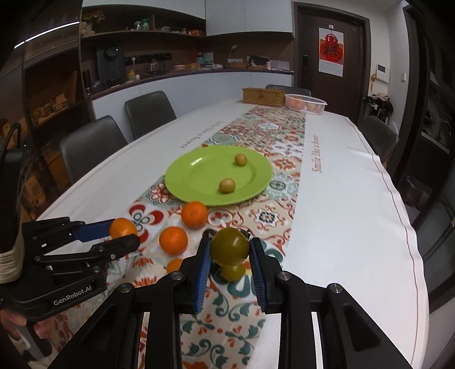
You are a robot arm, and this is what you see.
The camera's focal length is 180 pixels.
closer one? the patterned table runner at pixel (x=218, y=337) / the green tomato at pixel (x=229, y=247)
green tomato
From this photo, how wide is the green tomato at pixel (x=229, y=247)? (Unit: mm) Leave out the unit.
26
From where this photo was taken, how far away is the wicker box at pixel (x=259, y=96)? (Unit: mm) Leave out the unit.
922
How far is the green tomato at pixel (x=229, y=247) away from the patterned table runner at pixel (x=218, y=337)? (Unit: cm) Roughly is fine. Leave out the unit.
12
